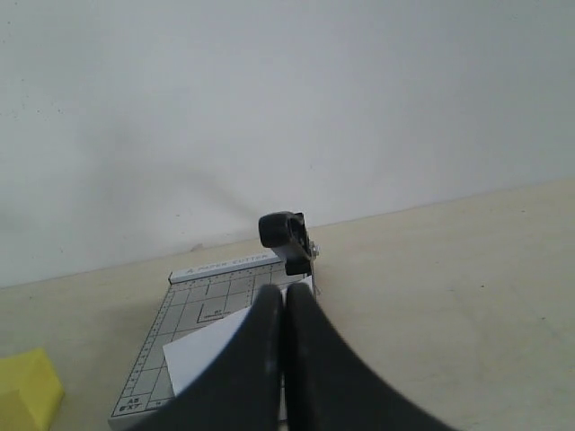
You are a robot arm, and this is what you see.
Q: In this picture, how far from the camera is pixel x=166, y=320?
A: 500 millimeters
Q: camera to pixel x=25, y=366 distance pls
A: 441 millimeters
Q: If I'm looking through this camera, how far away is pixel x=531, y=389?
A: 353 millimeters
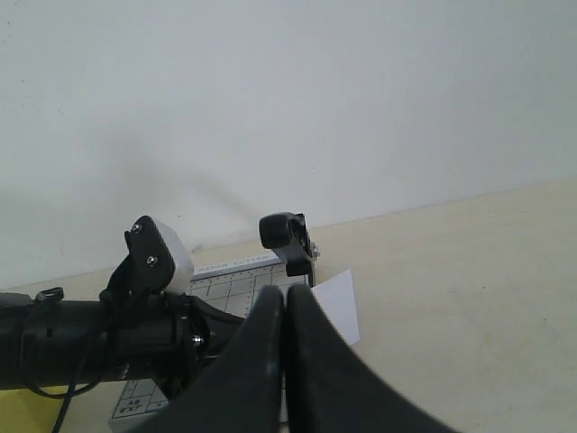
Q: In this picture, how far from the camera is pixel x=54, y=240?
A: 747 millimeters
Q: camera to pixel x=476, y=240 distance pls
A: 569 millimeters
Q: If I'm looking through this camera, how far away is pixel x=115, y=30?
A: 610 millimeters
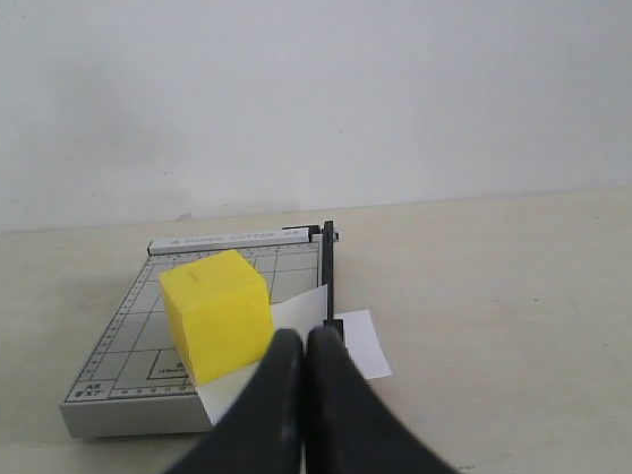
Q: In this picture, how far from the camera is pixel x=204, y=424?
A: 390 millimeters
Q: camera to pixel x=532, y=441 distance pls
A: 365 millimeters
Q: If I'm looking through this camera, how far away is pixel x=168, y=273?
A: 405 millimeters
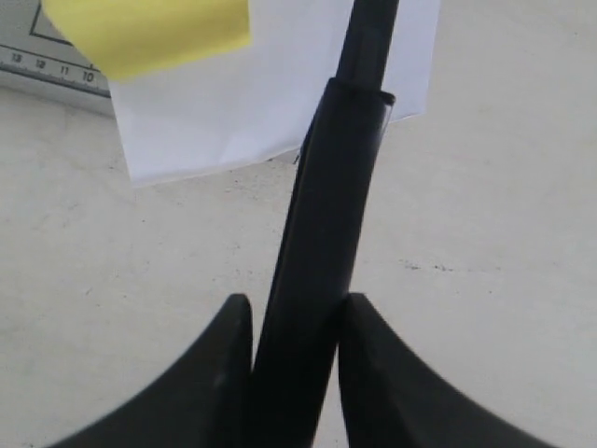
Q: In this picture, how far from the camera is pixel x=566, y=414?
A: 232 millimeters
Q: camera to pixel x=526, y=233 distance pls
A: 238 millimeters
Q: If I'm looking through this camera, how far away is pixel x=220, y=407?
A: 74 millimeters
